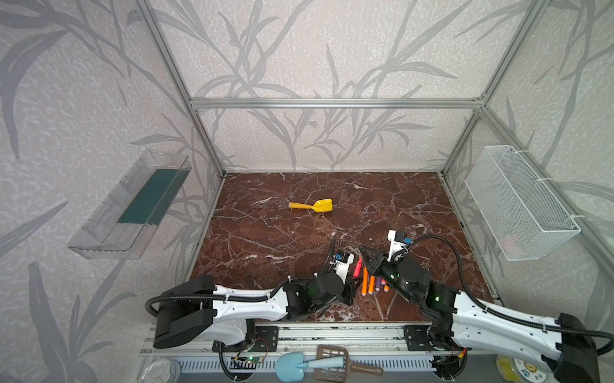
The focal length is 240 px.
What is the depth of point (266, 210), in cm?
108.8
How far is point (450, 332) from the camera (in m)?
0.632
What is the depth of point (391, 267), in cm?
65.1
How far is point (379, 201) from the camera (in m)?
1.118
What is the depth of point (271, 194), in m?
1.150
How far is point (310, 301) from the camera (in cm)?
57.9
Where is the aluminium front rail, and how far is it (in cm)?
(421, 338), 74.6 cm
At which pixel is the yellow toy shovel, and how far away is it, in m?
(323, 205), 1.099 m
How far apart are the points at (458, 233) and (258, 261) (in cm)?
84.4
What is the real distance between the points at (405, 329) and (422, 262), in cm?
26.6
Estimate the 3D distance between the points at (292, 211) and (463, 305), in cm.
73.4
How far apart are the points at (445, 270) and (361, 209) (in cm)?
41.0
